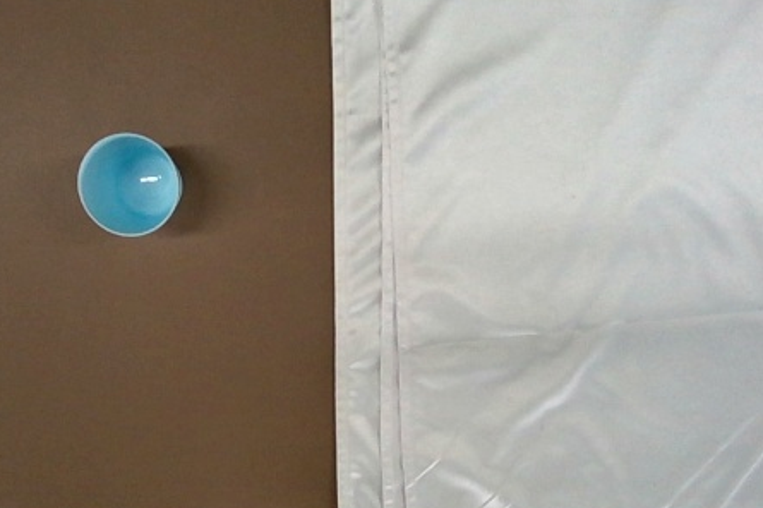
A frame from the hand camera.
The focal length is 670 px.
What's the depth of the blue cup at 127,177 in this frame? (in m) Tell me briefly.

The estimated depth of the blue cup at 127,177 from the camera is 0.58m.

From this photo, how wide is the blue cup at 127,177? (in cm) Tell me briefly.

The breadth of the blue cup at 127,177 is about 9cm.

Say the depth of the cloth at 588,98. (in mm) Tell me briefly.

Relative to the camera, the cloth at 588,98 sits at a depth of 569mm.

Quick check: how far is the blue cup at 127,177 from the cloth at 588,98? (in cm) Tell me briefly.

The 3D distance between the blue cup at 127,177 and the cloth at 588,98 comes to 40cm.

